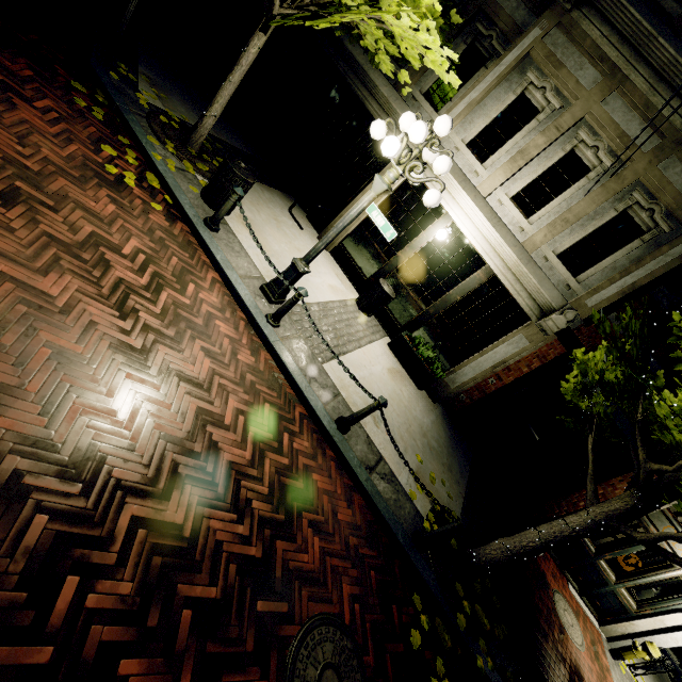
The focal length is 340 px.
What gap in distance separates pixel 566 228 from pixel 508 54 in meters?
3.77

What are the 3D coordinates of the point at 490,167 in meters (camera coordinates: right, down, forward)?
(3.35, -3.87, 7.62)

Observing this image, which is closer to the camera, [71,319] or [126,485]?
[126,485]

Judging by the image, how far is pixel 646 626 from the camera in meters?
7.86

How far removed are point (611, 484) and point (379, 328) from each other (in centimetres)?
636

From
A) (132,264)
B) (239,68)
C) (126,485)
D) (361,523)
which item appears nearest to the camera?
(126,485)

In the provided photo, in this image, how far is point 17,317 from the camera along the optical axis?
117 inches

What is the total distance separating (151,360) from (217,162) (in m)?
5.66

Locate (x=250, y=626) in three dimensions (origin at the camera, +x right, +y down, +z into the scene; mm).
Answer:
(-773, 2446, 2926)

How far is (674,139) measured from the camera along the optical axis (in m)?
6.16

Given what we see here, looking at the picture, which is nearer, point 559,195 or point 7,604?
point 7,604

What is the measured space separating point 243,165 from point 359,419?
480 cm

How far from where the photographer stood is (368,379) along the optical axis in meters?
6.85

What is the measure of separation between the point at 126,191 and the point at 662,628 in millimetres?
13822

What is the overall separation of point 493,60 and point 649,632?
13349mm

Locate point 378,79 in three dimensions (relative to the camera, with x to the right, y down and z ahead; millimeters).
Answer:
(919, -6353, 8281)

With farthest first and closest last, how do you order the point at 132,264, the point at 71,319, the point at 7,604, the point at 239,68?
the point at 239,68, the point at 132,264, the point at 71,319, the point at 7,604

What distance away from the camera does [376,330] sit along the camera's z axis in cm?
878

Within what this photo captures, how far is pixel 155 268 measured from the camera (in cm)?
451

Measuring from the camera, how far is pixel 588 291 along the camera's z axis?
23.1 ft

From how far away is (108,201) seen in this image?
457 centimetres

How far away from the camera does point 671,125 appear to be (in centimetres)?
614

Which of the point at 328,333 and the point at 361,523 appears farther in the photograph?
the point at 328,333
